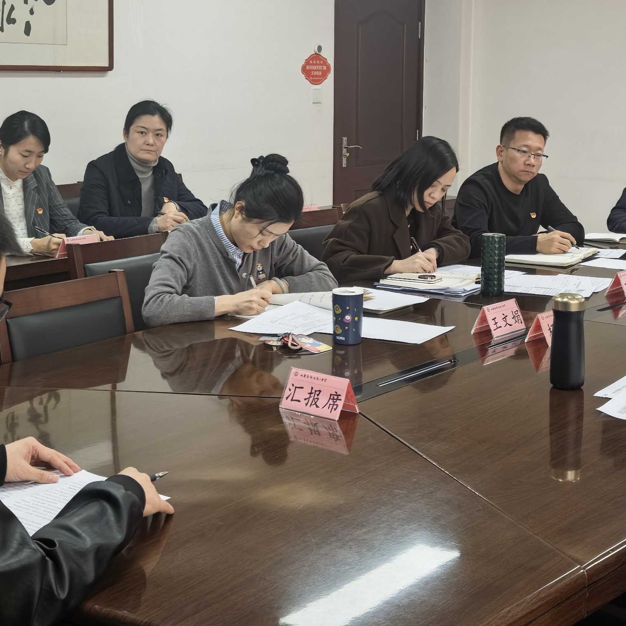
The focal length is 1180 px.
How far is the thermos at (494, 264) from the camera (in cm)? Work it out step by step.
Opposite edges: (494, 232), (492, 297)
True size across the view ~ 19.6 cm
Apparent size = sqrt((494 - 492)**2 + (297 - 232)**2) = 65 px
Depth = focal length * true size / apparent size = 1180 * 19.6 / 65 = 355.8 cm
